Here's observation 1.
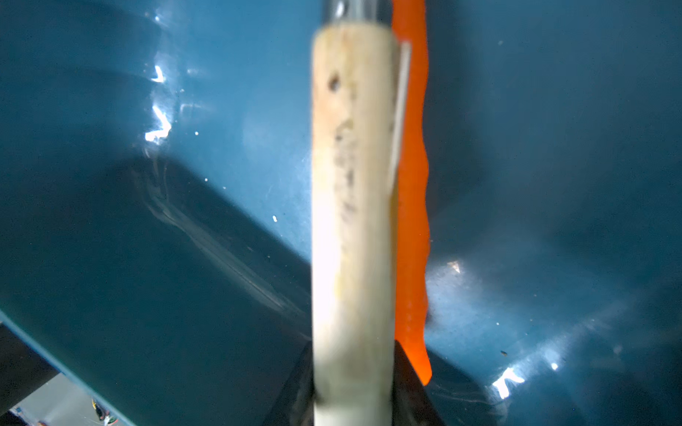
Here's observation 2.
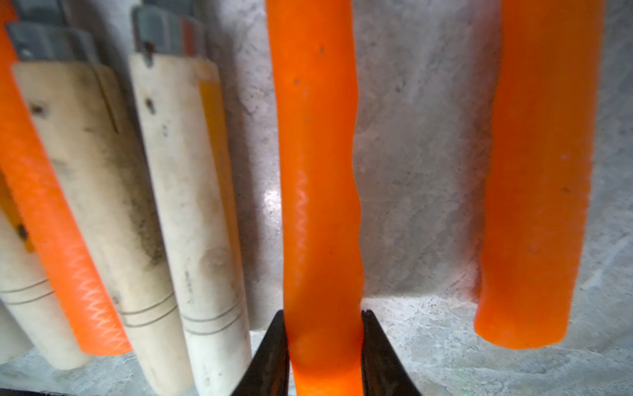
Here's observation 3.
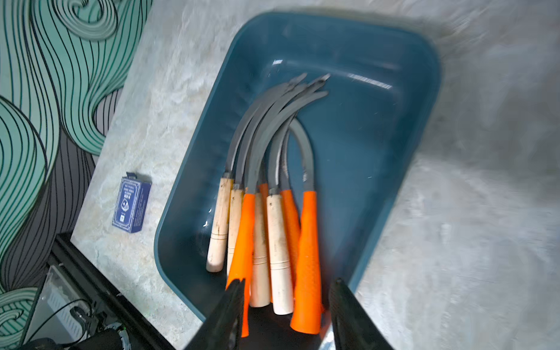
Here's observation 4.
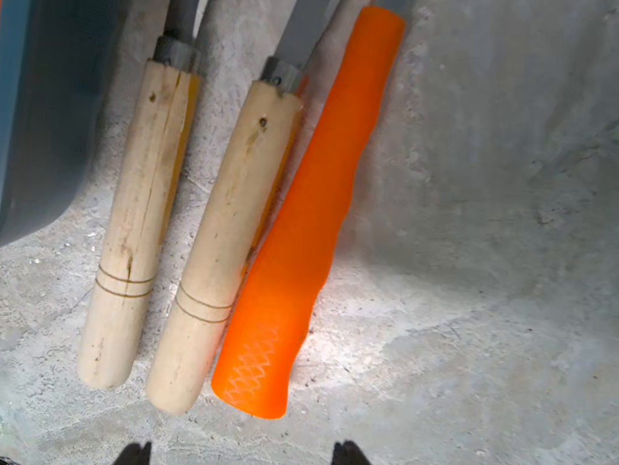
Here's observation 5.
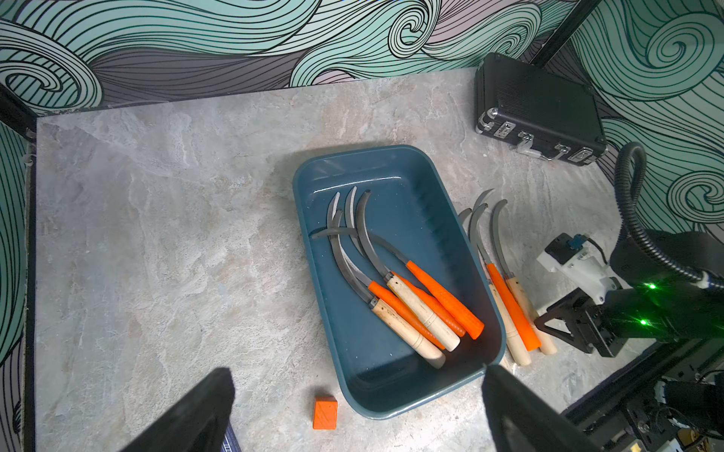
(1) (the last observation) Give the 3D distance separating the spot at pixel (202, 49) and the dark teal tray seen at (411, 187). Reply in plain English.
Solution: As the crow flies, the spot at pixel (202, 49) to the dark teal tray seen at (411, 187) is 0.428 meters.
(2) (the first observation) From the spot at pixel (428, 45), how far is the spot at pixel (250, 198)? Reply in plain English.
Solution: A string stretched from the spot at pixel (428, 45) to the spot at pixel (250, 198) would measure 0.099 meters.
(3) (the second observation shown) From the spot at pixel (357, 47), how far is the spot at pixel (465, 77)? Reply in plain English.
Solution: The real-world distance between the spot at pixel (357, 47) and the spot at pixel (465, 77) is approximately 0.032 meters.
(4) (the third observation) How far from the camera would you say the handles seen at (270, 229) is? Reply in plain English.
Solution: The handles seen at (270, 229) is at a depth of 0.258 meters.
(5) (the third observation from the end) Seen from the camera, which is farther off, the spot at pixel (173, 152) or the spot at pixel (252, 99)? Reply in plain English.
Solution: For the spot at pixel (173, 152) versus the spot at pixel (252, 99), the deeper object is the spot at pixel (173, 152).
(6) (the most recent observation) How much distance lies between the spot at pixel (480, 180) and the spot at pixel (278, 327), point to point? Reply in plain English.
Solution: Straight-line distance, the spot at pixel (480, 180) to the spot at pixel (278, 327): 0.470 meters.
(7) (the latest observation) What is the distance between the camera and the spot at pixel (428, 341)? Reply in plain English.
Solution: Looking through the camera, the spot at pixel (428, 341) is about 0.387 meters away.
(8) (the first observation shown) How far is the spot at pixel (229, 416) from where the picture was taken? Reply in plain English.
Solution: From the lens, the spot at pixel (229, 416) is about 0.098 meters away.
